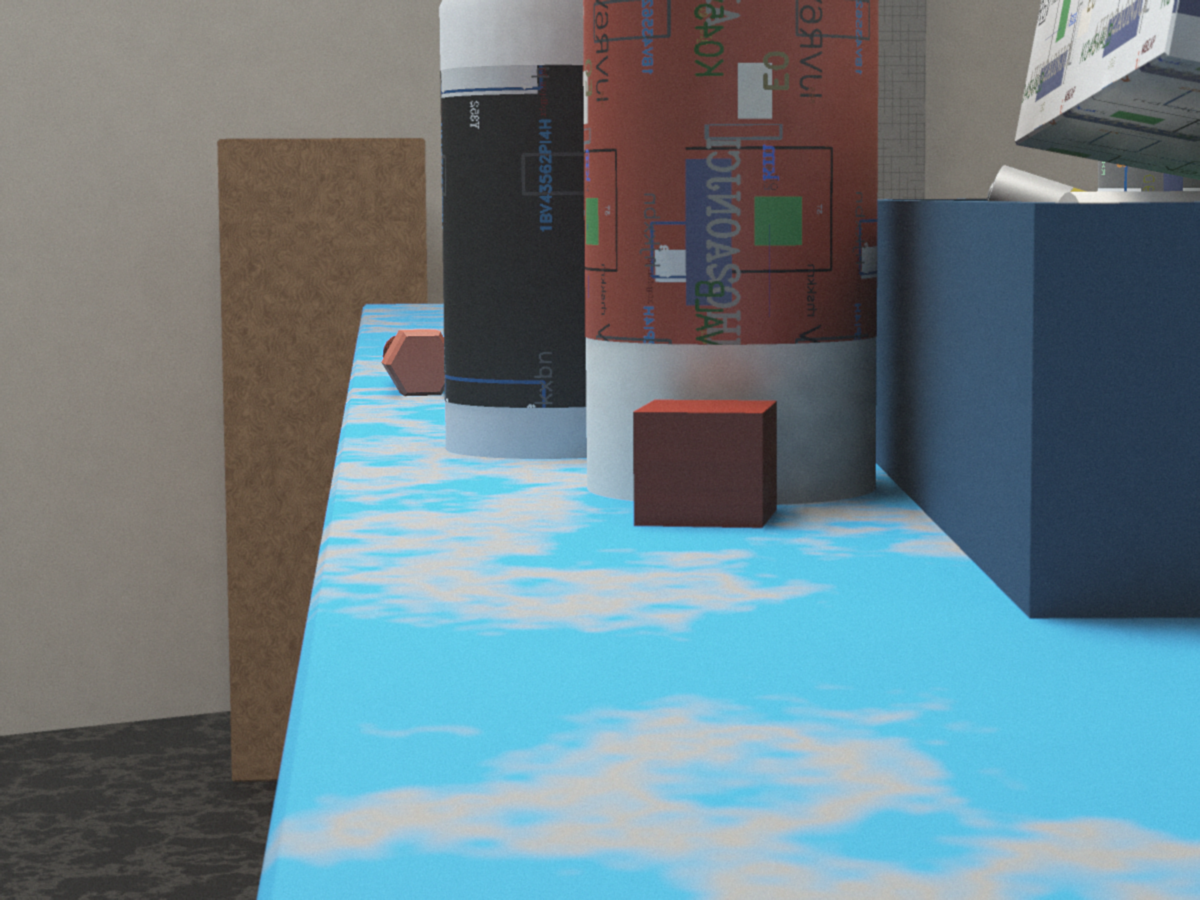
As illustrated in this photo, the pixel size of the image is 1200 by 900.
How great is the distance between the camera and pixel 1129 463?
434 mm

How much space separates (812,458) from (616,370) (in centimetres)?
5.4

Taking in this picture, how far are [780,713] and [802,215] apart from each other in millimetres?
256

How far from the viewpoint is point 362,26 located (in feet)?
13.376

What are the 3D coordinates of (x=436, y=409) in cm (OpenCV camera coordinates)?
(-5.9, -1.5, 87.6)

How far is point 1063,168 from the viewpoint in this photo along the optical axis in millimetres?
4783

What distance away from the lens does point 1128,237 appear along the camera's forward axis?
43.0 cm

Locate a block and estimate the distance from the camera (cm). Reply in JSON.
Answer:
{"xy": [705, 463], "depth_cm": 55.8}

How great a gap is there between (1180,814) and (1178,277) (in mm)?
155

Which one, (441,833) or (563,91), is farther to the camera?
(563,91)

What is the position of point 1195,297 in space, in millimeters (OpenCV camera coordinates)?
(106, -27, 431)

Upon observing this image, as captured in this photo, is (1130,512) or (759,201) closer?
(1130,512)

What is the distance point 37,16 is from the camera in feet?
12.545

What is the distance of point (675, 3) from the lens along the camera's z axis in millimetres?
589

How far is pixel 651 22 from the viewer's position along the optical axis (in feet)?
1.944

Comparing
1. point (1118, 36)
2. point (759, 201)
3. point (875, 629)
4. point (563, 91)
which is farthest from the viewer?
point (563, 91)

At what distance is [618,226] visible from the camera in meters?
0.605

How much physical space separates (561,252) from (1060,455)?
290 millimetres
